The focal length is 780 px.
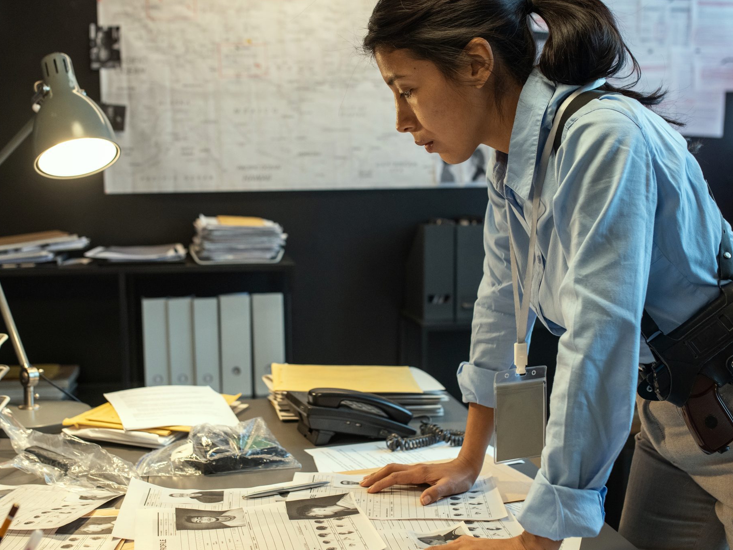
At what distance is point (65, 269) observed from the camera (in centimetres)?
278

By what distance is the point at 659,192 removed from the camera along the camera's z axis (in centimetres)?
87

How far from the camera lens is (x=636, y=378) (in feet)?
2.67

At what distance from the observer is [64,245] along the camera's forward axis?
2.91 metres

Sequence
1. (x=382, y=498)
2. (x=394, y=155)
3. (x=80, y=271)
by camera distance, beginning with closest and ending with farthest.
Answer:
(x=382, y=498) → (x=80, y=271) → (x=394, y=155)

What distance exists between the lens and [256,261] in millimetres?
2920

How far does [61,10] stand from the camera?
3.04 m

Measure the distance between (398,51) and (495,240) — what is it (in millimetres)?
329

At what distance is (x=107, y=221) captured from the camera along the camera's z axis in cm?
314

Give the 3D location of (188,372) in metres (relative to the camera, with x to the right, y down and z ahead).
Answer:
(-0.67, 0.36, 2.91)

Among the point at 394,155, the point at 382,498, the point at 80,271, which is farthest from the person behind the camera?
the point at 394,155

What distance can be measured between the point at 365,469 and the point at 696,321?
53 centimetres

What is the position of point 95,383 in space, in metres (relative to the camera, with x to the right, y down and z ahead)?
(-1.12, 0.45, 3.20)

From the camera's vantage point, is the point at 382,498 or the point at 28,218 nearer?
the point at 382,498

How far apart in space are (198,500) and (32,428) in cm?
52

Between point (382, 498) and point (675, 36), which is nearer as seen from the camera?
point (382, 498)

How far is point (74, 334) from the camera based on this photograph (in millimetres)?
3181

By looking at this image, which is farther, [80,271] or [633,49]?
[633,49]

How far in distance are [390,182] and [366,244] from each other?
28cm

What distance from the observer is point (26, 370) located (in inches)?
60.1

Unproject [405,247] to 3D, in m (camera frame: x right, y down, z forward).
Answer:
(0.17, -0.12, 3.35)

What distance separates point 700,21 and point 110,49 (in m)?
2.52

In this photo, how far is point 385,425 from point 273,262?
1.62m
